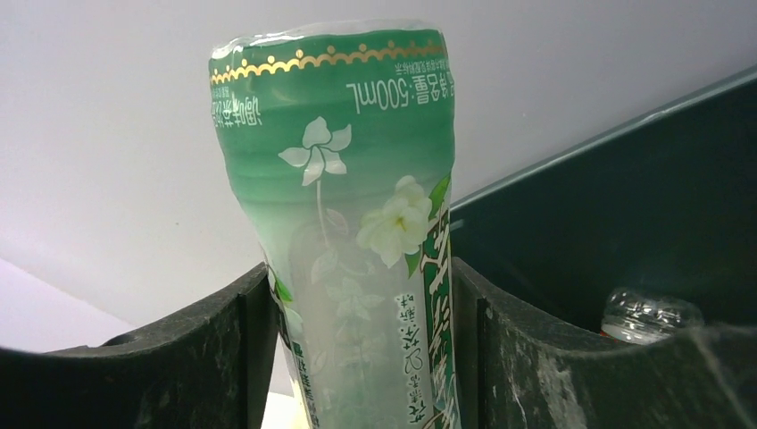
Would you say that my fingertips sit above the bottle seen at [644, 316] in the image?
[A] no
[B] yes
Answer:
B
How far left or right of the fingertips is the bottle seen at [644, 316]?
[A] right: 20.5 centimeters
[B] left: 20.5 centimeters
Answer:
A
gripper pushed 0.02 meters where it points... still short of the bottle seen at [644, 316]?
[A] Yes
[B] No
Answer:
A
